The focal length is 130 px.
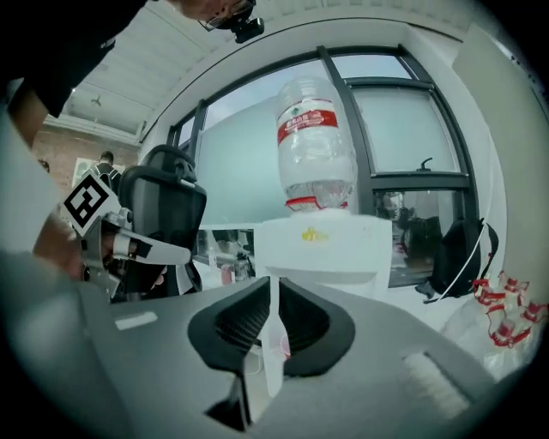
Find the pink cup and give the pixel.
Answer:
(281, 345)

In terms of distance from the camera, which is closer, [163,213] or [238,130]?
[163,213]

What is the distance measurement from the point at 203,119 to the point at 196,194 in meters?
1.495

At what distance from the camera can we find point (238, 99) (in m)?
1.139

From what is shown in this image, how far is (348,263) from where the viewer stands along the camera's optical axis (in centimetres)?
21.0

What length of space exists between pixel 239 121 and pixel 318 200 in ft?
4.276

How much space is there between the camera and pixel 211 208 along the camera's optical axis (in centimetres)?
125.8

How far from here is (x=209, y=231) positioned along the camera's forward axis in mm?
1324

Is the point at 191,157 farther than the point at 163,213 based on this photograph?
Yes

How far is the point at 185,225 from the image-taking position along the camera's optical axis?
596 millimetres

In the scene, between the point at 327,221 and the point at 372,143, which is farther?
the point at 372,143

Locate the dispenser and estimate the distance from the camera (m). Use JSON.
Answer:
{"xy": [326, 245], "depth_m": 0.226}

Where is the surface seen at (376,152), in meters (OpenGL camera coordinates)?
(0.634, 0.404, -0.645)

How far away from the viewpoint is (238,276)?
0.880 metres

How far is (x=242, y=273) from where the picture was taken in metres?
0.881

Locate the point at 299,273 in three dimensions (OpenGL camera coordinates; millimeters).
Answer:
(53, -124, -263)

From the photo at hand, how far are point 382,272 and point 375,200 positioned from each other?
2.198 feet

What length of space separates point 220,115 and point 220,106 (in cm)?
17.1

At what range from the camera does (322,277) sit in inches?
9.77
